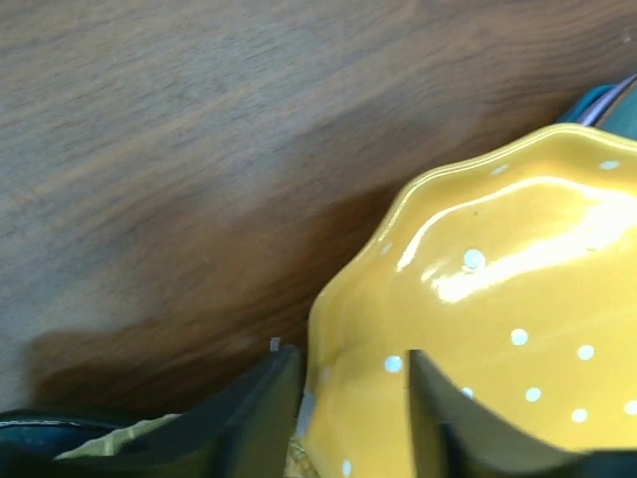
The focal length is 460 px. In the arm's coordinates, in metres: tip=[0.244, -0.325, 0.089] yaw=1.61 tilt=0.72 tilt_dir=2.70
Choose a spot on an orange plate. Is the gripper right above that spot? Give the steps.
Orange plate: at (533, 303)
Spot straight below the gripper: (337, 343)
Gap right in the picture ≈ 0.077 m
Gap up in the picture ≈ 0.011 m
Picture right, in the arm's axes = (cos(yaw), sin(yaw)) = (cos(1.61), sin(1.61)) = (-0.039, 0.999)
Picture up, in the arm's axes = (-sin(yaw), cos(yaw)) = (-0.999, -0.039)
Move = gap right × picture right + gap up × picture up = 0.077 × (-0.039, 0.999) + 0.011 × (-0.999, -0.039) = (-0.014, 0.076) m
New position = tip + move = (0.244, -0.325) + (-0.014, 0.076) = (0.230, -0.249) m
Distance to move = √((-0.014)² + 0.076²) = 0.077 m
Lined up (within 0.02 m)? 0.077 ≥ 0.02, so no
